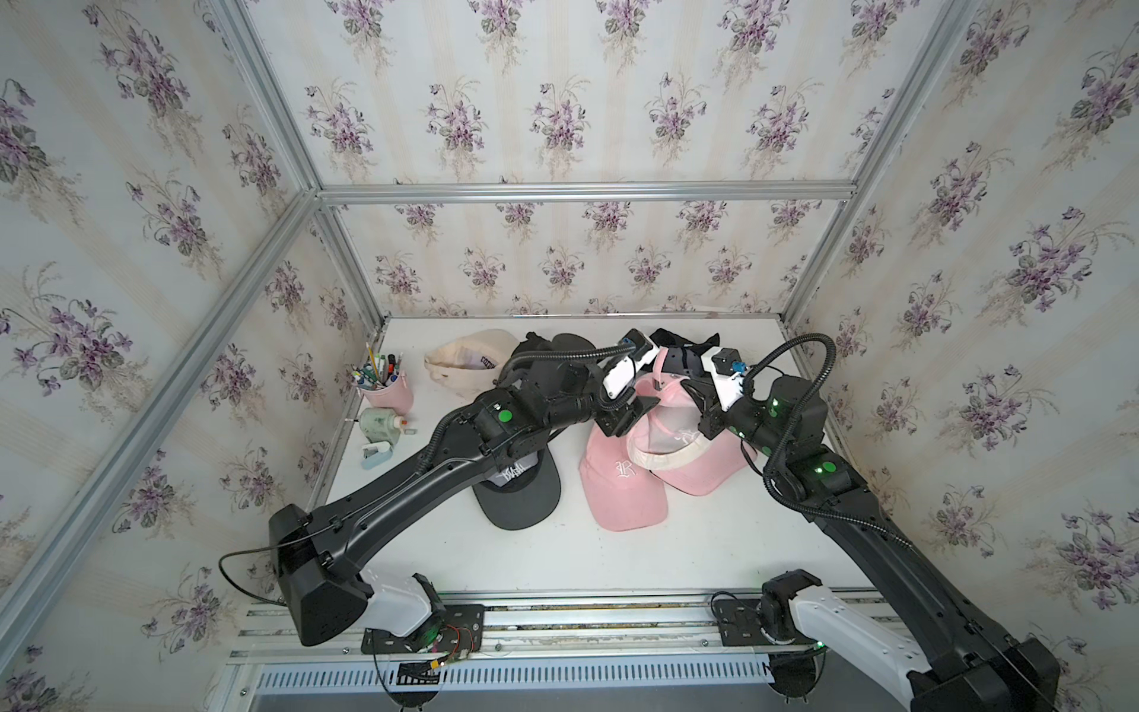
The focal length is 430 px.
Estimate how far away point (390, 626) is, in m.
0.583
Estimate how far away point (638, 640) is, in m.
0.742
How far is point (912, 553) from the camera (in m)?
0.462
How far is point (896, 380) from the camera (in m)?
0.900
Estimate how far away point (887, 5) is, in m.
0.746
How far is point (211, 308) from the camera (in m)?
0.701
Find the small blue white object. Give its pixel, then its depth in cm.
(372, 454), 94.5 cm
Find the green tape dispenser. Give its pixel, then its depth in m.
(380, 425), 0.925 m
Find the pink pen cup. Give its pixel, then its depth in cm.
(380, 380), 99.0 cm
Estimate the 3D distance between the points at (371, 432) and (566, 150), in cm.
74.1
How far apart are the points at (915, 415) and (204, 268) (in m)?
1.302
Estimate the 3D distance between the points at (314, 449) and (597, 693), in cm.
76.2
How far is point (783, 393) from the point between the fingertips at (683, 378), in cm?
20.0
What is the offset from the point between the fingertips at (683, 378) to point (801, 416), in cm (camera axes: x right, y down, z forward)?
9.4, 3.8, -20.4
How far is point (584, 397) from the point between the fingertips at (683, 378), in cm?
25.4
